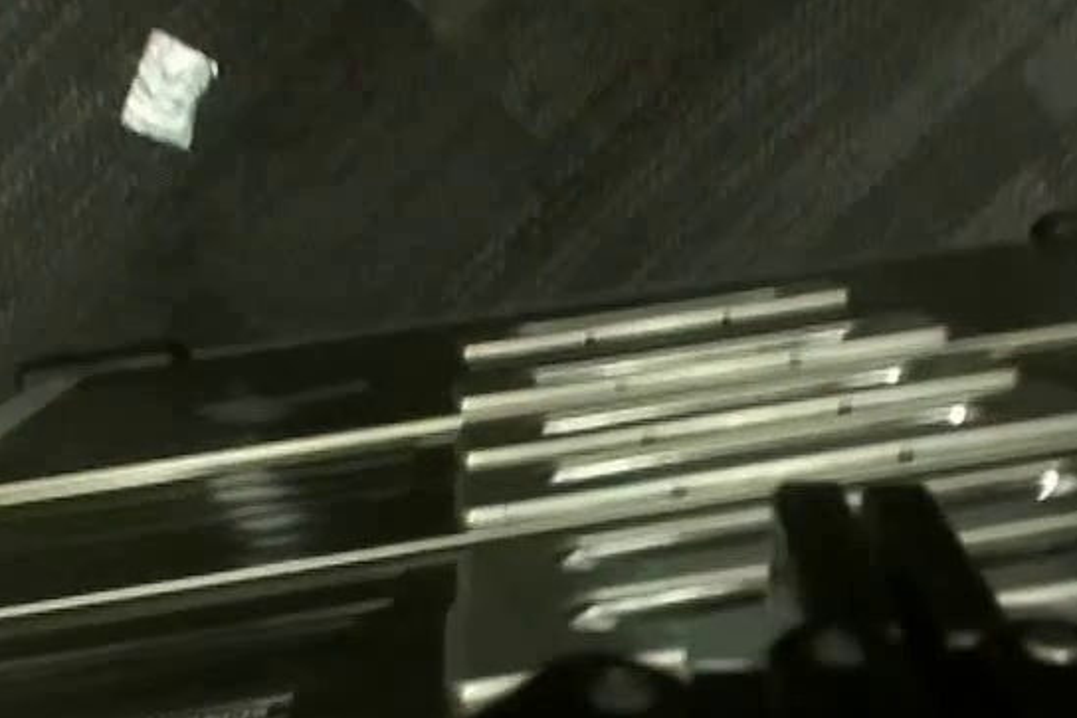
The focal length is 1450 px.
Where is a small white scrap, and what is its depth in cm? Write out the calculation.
Pixel: (169, 89)
Endpoints: (151, 139), (186, 44)
Apparent size = √((186 − 151)² + (139 − 44)²) = 101 px
Physical size ≈ 6.7 cm
Depth = focal length × physical size / apparent size = 1450 × 6.7 / 101 = 96.2 cm
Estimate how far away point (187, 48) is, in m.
0.968
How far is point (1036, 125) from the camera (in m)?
1.055
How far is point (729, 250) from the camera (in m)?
1.055
